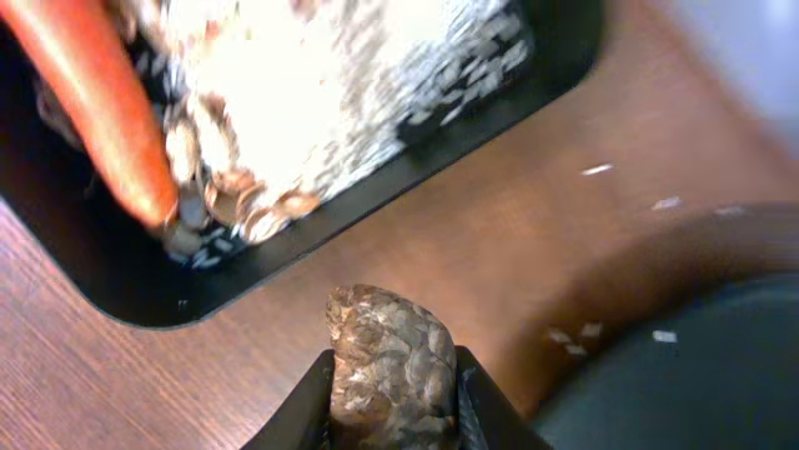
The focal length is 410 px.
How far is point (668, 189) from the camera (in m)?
0.19
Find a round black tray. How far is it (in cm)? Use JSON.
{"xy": [712, 363], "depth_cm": 20.4}
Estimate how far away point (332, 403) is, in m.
0.07
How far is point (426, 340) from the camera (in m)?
0.08
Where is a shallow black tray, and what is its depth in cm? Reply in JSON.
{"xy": [312, 231], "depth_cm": 16.2}
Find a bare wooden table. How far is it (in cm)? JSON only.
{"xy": [501, 238], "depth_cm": 18.4}
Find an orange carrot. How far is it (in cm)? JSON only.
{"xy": [106, 113], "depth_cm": 13.4}
